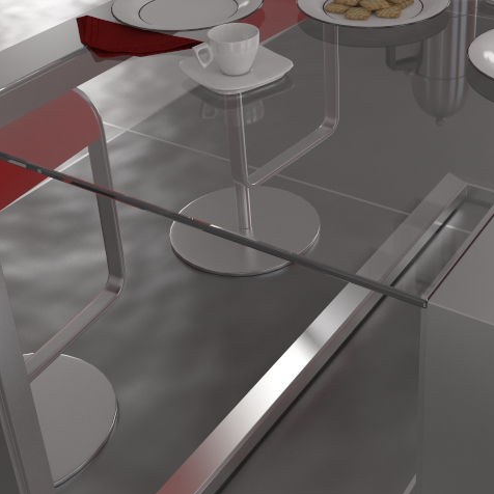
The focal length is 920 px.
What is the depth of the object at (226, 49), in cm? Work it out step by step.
Edge pixels: (193, 49), (258, 49)
Physical span ≈ 7.7 cm
Span in the image = 258 − 193 = 65 px
Distance from the camera = focal length × physical span / span in the image = 920 × 7.7 / 65 = 109.0 cm
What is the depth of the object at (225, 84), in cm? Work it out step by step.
Edge pixels: (190, 78), (292, 62)
Physical span ≈ 12.5 cm
Span in the image = √((292 − 190)² + (78 − 62)²) = 103 px
Distance from the camera = focal length × physical span / span in the image = 920 × 12.5 / 103 = 111.7 cm
